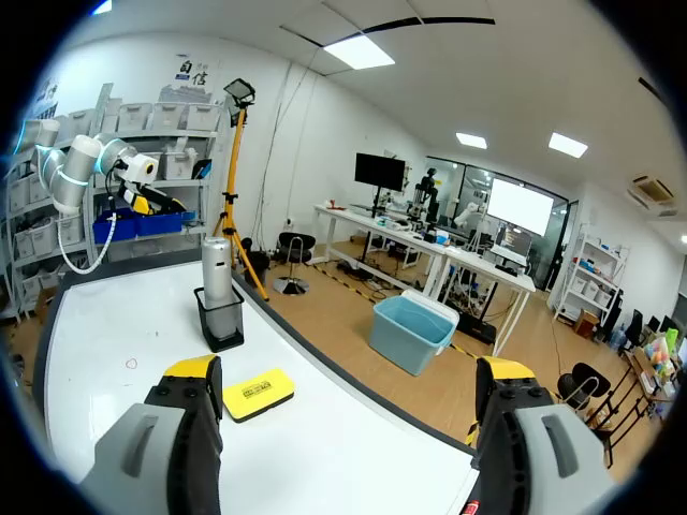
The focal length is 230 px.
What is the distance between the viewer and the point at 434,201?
12.305 feet

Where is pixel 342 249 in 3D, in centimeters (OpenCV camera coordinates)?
(-10.2, -21.5, 366.0)

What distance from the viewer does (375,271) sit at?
2.56 m

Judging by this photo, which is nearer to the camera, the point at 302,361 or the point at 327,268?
the point at 302,361

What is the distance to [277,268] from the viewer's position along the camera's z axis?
2.57 meters

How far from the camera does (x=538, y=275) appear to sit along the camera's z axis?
4.03 meters

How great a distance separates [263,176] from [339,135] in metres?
1.41

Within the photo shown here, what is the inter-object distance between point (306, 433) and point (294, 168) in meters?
2.95

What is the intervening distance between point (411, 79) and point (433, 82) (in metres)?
0.29

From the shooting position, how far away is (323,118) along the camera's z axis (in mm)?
2721

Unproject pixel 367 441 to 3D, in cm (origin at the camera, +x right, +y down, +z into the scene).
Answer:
(2.6, 25.2, 24.5)

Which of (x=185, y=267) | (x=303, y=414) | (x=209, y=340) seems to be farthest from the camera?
(x=185, y=267)

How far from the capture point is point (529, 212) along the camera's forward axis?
1471 millimetres

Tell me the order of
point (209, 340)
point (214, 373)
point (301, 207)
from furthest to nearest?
point (301, 207) > point (209, 340) > point (214, 373)

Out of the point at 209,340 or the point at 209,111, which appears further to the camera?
the point at 209,111

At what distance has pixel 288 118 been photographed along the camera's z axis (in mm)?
2340

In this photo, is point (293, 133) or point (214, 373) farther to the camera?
point (293, 133)

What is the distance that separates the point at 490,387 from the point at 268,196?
2867mm

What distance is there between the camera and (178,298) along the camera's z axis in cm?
43.8

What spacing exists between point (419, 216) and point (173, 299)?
10.529 ft

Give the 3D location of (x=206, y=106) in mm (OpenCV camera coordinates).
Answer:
(-1148, -1256, 1221)

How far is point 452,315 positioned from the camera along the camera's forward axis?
5.204 ft

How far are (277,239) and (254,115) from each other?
5.390 ft
